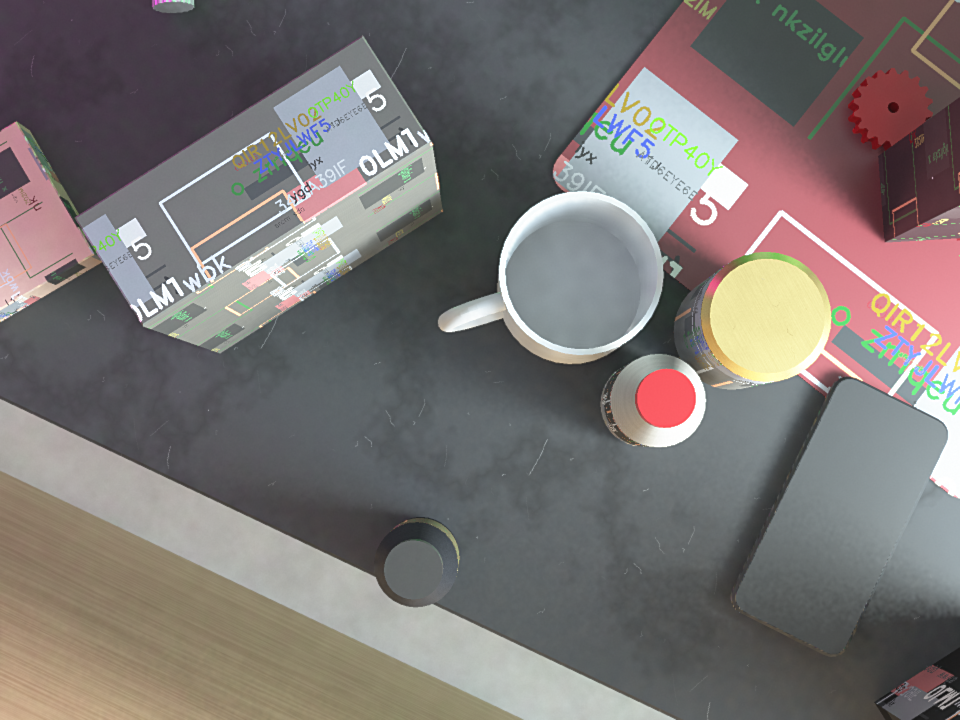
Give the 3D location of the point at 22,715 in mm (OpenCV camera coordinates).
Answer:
(-240, 186, 839)

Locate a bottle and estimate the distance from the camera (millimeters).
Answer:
[417,562], 818 millimeters

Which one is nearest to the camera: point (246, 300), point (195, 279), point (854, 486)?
point (195, 279)

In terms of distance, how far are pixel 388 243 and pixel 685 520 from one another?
234 millimetres

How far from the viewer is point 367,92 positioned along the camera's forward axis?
2.363 ft

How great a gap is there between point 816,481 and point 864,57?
250mm

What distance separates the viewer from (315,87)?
2.363ft

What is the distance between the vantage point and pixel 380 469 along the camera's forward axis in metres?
0.926

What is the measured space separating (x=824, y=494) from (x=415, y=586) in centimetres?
25.3

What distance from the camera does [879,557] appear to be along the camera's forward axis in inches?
35.94

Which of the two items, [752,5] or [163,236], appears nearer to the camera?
[163,236]

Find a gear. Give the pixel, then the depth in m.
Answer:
(883, 98), 0.920 m

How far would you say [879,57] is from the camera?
93.7cm

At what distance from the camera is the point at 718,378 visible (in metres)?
0.866

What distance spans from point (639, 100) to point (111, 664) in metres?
0.493

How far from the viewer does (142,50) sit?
938 millimetres

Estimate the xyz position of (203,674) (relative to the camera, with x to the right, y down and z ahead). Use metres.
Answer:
(-0.196, 0.223, 1.134)

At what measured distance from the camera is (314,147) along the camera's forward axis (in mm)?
719

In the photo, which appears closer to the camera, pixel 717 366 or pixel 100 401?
pixel 717 366
